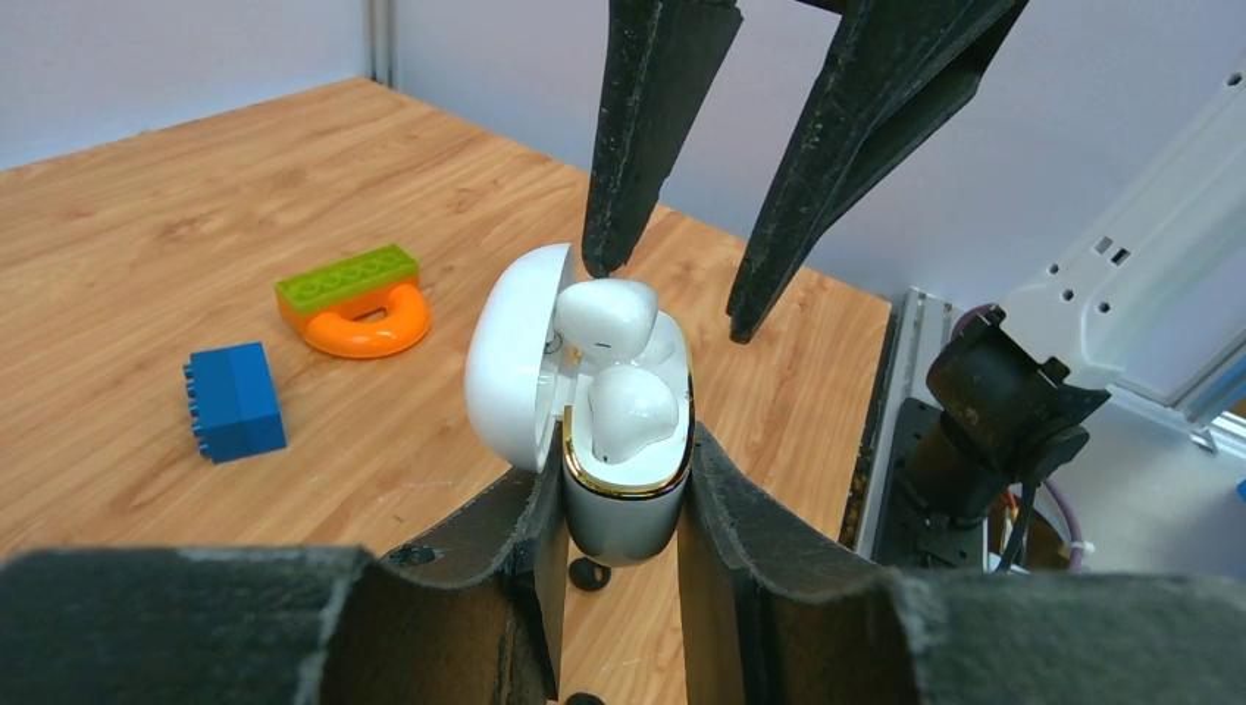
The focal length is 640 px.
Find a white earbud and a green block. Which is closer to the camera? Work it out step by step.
White earbud: pixel (634, 404), depth ~ 10.4 cm
Green block: pixel (322, 287), depth ~ 44.6 cm
Depths: 10.4 < 44.6
Answer: white earbud
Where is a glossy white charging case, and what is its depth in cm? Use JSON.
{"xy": [529, 375], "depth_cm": 9.9}
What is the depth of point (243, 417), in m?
0.349
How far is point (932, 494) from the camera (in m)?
0.444
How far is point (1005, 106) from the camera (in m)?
0.585
